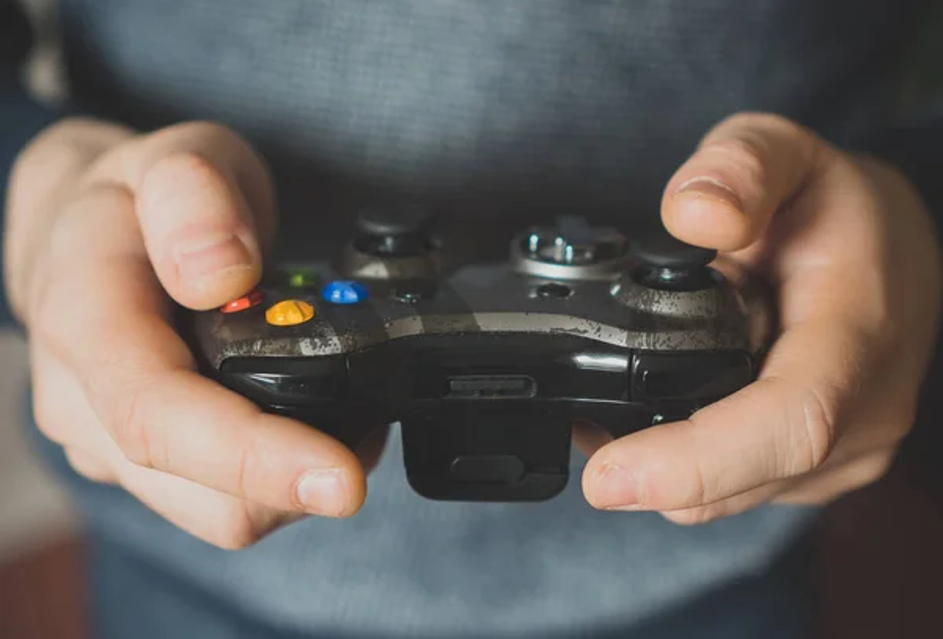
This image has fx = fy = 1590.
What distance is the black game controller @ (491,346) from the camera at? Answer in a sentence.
I'd estimate 41 centimeters.
